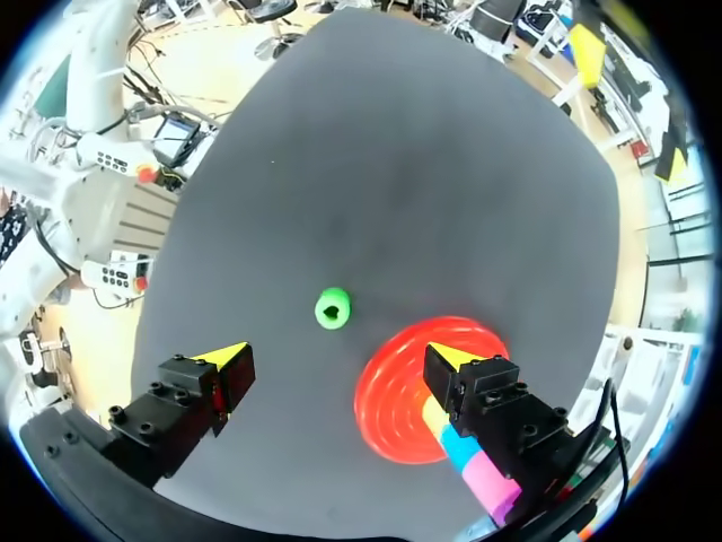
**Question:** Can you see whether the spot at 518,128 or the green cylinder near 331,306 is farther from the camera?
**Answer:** The spot at 518,128.

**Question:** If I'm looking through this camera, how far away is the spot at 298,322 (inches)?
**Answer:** Approx. 8.4 inches.

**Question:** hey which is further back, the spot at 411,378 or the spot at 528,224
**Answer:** The spot at 528,224.

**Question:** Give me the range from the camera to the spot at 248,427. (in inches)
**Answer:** Approx. 8.1 inches.

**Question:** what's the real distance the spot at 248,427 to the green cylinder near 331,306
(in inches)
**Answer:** Approx. 7.5 inches.

